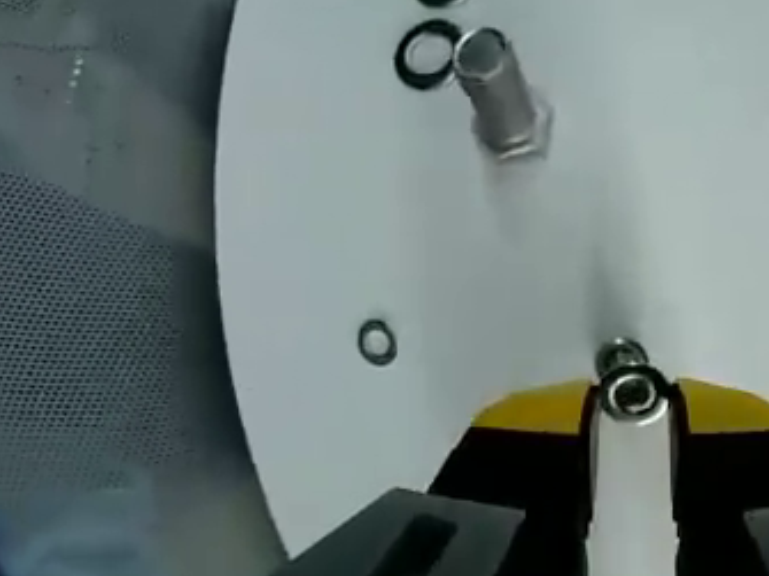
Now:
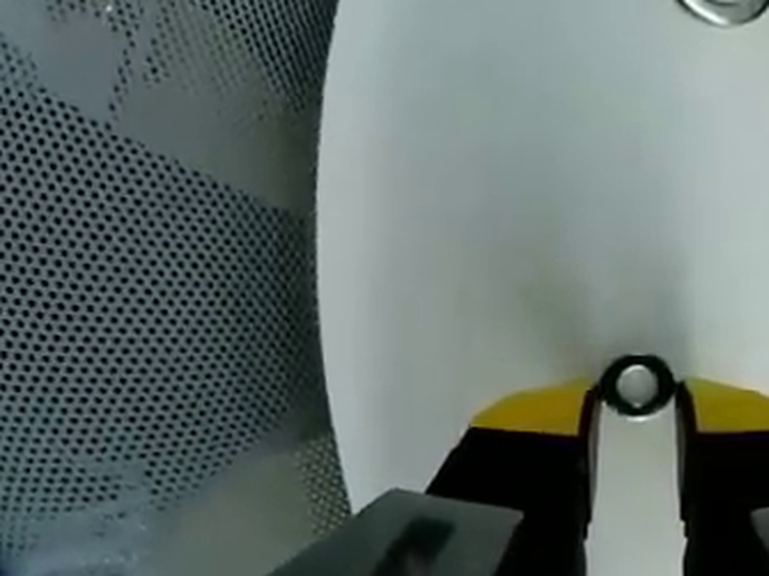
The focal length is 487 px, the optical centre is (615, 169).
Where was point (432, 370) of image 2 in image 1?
[278, 337]
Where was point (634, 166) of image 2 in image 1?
[371, 197]
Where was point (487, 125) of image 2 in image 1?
[295, 181]
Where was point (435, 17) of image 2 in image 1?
[267, 115]
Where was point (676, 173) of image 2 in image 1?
[395, 198]
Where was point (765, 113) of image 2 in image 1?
[452, 149]
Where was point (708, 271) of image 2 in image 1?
[417, 261]
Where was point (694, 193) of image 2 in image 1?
[406, 211]
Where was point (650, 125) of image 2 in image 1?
[380, 169]
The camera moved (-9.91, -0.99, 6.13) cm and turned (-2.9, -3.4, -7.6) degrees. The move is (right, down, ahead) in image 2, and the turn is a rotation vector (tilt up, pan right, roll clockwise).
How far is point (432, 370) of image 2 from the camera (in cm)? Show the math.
Match in image 1: (278, 337)
Lens distortion: too large to triangulate
Depth by eye ≈ 12.3 cm
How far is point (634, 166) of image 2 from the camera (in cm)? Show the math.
Match in image 1: (371, 197)
Lens distortion: too large to triangulate
Depth by eye ≈ 13.6 cm
